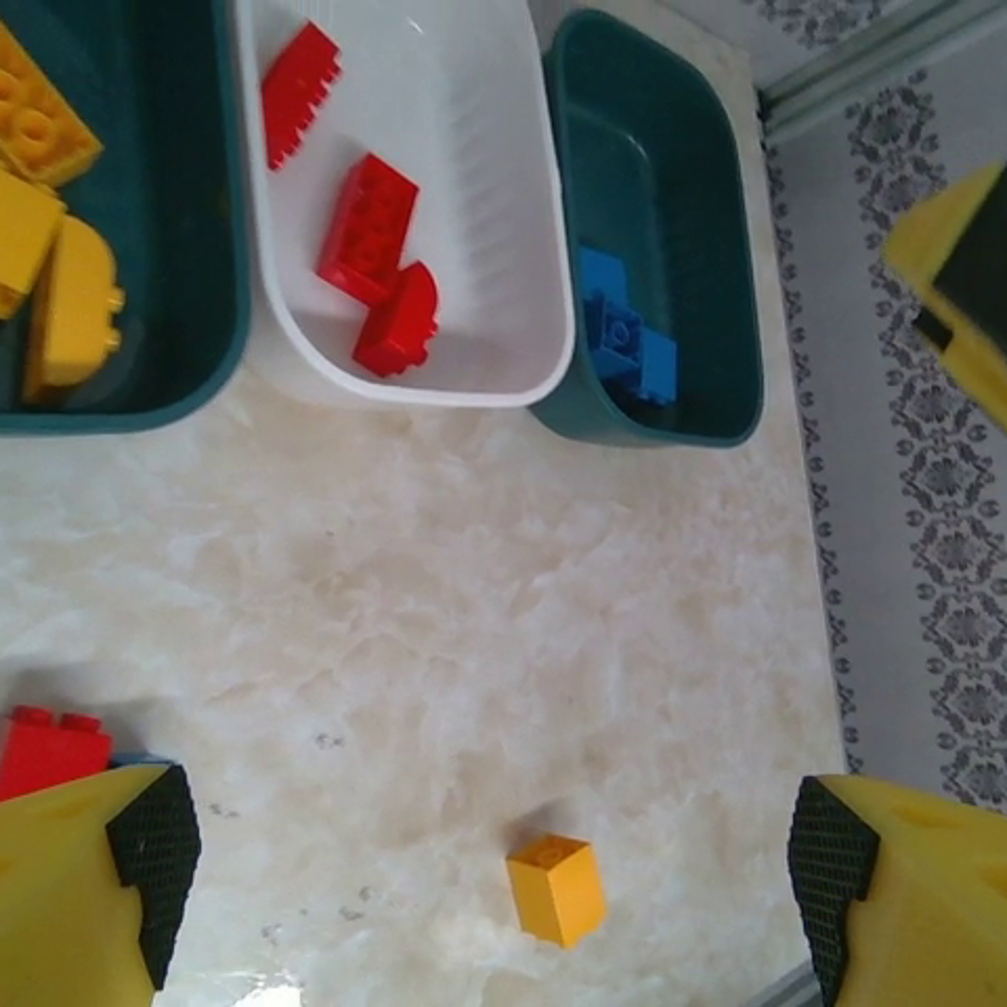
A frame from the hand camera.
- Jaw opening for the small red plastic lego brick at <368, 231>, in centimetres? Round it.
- About 4 centimetres across.
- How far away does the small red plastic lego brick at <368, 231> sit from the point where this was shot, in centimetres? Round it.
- 39 centimetres, roughly.
